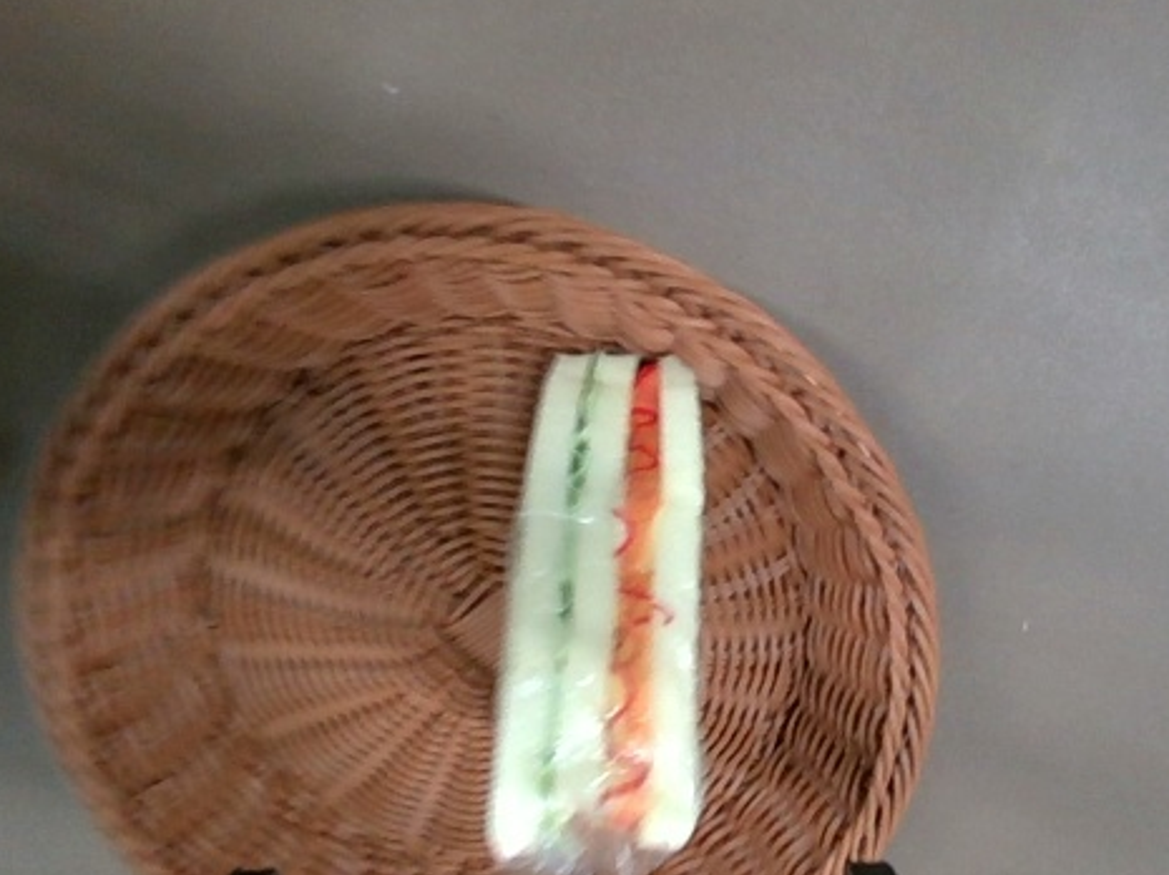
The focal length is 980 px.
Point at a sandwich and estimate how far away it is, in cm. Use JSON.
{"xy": [602, 614], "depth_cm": 25.9}
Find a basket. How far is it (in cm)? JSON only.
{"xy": [192, 639], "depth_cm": 34.8}
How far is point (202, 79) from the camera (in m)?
0.303
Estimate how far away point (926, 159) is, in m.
0.308
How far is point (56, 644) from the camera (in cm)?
30.9
